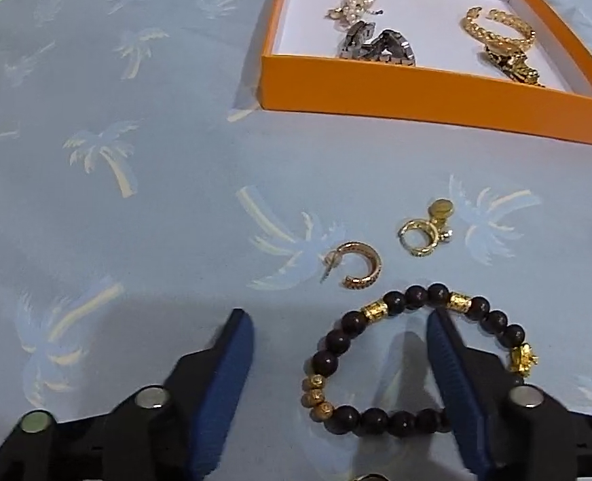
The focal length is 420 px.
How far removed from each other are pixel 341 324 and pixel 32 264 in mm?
120

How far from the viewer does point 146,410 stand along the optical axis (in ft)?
0.247

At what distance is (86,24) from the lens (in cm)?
24.9

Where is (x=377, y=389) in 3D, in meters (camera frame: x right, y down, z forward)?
(0.024, 0.046, 0.121)

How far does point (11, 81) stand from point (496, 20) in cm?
36.6

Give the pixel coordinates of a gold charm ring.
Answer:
(421,232)

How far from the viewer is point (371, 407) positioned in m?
0.118

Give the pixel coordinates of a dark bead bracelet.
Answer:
(419, 356)

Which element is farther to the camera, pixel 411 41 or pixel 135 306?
pixel 411 41

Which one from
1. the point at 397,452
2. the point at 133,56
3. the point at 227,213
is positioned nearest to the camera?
the point at 397,452

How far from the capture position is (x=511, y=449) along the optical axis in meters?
0.064

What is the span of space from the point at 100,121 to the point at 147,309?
0.111 m

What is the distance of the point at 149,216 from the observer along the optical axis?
0.517 feet

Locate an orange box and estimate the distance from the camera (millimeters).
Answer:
(439, 105), 187 millimeters

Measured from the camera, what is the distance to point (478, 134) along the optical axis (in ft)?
0.634

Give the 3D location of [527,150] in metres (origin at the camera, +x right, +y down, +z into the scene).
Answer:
(0.119, -0.045, 0.188)

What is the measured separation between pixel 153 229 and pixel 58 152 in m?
0.076

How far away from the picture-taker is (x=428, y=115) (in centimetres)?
19.2

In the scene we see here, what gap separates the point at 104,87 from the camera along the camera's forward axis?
0.680 feet

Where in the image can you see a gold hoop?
(354, 264)
